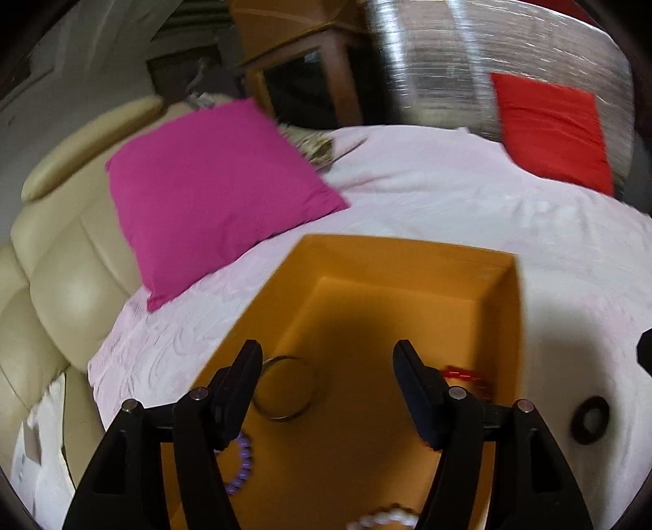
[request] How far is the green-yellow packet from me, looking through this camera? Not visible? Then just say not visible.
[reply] not visible
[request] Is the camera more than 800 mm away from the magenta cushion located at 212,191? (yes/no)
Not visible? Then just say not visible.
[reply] no
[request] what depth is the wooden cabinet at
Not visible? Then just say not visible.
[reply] around 662 mm
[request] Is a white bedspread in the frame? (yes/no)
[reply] yes
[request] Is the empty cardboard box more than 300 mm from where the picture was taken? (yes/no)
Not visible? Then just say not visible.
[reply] not visible
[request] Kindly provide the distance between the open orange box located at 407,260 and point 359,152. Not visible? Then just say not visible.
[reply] around 375 mm
